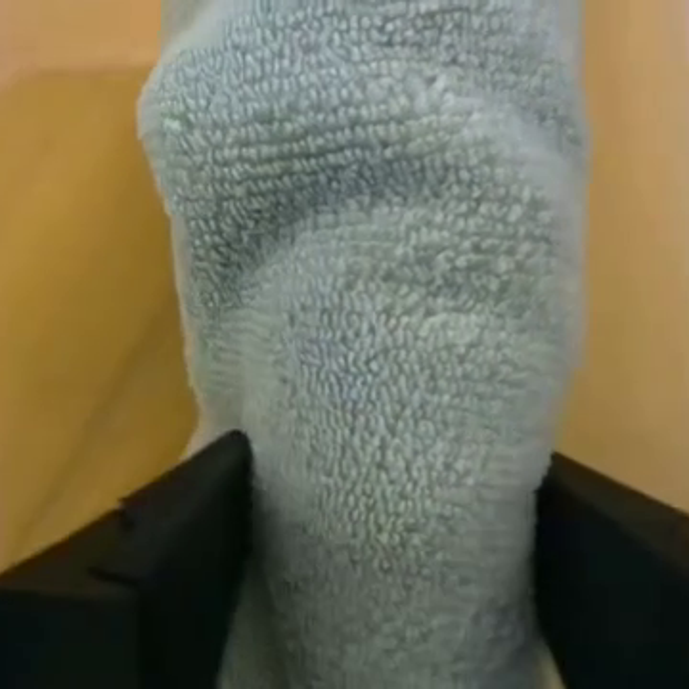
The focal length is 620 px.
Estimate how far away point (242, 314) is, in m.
0.098
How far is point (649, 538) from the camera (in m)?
0.067
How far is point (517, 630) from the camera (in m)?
0.087
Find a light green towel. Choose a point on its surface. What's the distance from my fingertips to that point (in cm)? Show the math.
Where the fingertips would meet: at (376, 458), depth ≈ 11.0 cm
Light green towel: at (374, 345), depth ≈ 8.5 cm
Ahead = object depth - fingertip depth = 8.5 - 11.0 = -2.5 cm
Right of the fingertips ≈ -0.3 cm
Down from the fingertips ≈ -2.0 cm
Straight-line distance = sqrt(ahead^2 + right^2 + down^2) = sqrt((-2.5)^2 + (-0.3)^2 + (-2.0)^2) = 3.2 cm
